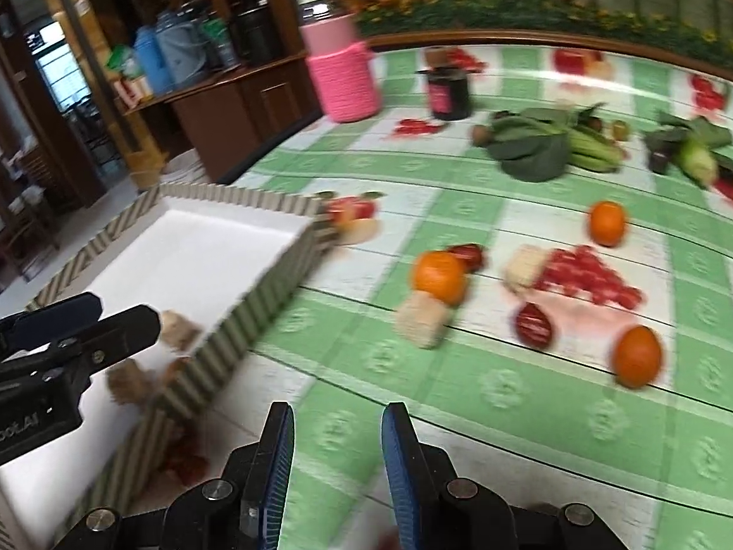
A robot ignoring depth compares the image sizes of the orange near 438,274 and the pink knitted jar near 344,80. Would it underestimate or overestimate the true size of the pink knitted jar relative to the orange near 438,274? underestimate
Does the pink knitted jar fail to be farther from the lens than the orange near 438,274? no
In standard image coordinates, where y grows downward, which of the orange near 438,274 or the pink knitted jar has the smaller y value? the pink knitted jar
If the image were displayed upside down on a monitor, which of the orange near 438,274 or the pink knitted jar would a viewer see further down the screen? the pink knitted jar
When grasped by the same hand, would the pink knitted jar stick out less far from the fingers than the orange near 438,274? no
